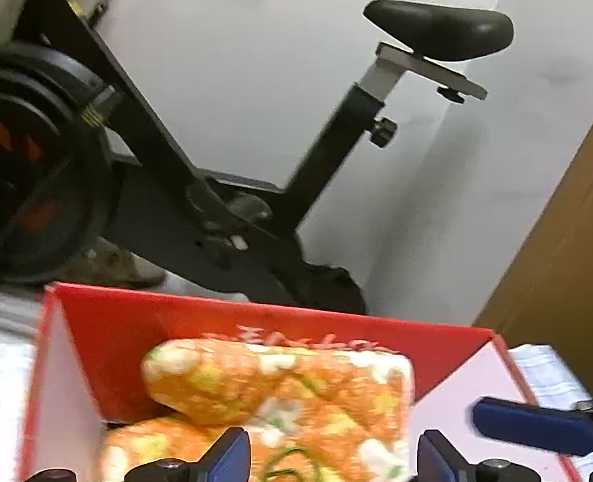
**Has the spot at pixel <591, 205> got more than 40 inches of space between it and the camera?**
nope

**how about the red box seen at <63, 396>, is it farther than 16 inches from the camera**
nope

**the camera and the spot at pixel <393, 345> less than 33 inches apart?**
yep

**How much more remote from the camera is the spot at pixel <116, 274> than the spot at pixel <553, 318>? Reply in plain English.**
Around 20.9 inches, I think.

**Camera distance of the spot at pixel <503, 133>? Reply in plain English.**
About 36.3 inches from the camera.

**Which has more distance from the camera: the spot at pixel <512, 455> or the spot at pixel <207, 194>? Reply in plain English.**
the spot at pixel <207, 194>

